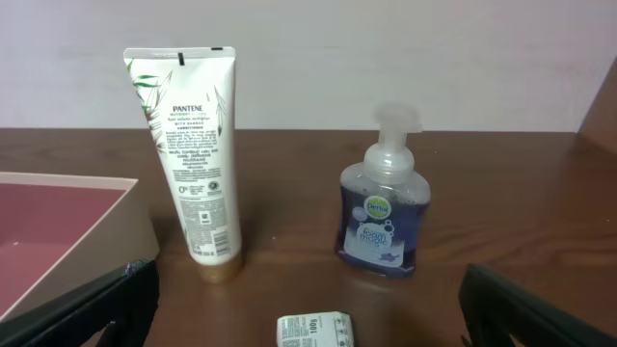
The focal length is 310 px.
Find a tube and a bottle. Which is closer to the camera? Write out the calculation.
Tube: at (183, 77), depth ≈ 21.9 cm
Bottle: at (384, 188), depth ≈ 27.0 cm
Comparison: 21.9 < 27.0
Closer: tube
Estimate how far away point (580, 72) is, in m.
0.55
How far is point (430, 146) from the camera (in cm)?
55.9
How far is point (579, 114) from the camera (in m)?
0.59
